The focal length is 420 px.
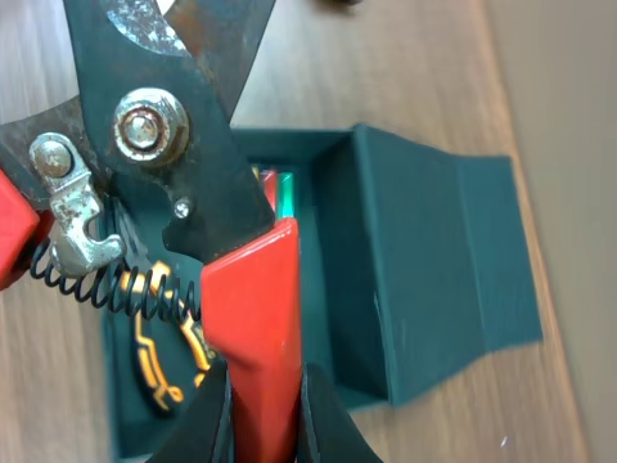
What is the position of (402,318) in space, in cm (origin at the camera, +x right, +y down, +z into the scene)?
(6.7, 6.3, 30.9)

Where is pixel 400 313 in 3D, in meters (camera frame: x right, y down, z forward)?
(0.065, 0.059, 0.307)

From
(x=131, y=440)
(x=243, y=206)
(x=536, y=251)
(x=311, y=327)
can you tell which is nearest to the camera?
(x=243, y=206)

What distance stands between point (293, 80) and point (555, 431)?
0.436 meters

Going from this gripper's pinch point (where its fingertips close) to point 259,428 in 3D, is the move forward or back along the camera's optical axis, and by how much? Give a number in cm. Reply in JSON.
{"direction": "back", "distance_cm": 1.8}

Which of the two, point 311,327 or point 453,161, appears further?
point 453,161

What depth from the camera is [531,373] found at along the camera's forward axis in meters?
0.445

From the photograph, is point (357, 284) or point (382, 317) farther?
point (357, 284)

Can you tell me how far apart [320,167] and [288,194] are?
0.036m

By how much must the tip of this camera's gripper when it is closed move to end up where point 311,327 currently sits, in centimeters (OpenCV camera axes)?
(1.1, 4.5, 25.6)

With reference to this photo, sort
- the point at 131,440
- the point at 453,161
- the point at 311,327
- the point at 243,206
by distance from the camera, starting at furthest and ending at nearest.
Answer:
the point at 453,161
the point at 311,327
the point at 131,440
the point at 243,206

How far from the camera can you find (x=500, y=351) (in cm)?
43.3

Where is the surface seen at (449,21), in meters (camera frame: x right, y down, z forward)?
(0.152, -0.229, 0.467)

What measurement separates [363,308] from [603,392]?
308 millimetres

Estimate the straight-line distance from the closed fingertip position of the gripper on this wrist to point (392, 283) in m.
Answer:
0.223

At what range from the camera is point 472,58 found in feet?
1.552

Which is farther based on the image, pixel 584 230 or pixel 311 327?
pixel 584 230

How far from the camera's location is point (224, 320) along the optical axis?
74 mm

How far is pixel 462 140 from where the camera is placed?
0.451 m

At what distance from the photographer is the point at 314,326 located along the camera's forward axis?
35.2cm

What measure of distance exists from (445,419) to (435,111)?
0.986 ft

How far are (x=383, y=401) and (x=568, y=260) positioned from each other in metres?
0.291

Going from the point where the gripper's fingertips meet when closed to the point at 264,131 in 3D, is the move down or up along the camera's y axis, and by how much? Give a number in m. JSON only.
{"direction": "up", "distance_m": 0.102}

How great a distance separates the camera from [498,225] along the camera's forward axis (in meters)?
0.452

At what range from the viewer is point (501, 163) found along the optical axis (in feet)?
1.531

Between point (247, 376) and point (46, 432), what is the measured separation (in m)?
0.279

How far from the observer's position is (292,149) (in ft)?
1.062
